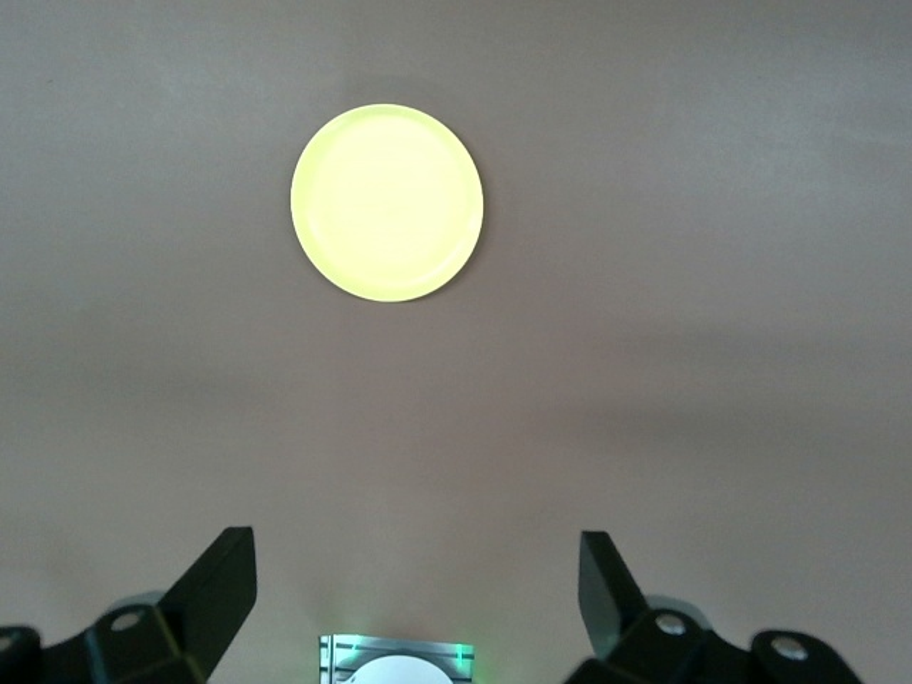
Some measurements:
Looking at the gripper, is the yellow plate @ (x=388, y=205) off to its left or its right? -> Left
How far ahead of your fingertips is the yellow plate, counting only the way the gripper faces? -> Approximately 39.9cm
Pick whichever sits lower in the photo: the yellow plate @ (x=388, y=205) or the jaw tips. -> The jaw tips
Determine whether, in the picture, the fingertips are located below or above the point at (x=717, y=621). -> Above
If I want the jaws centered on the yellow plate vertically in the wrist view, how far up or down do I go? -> Up by 15.1cm
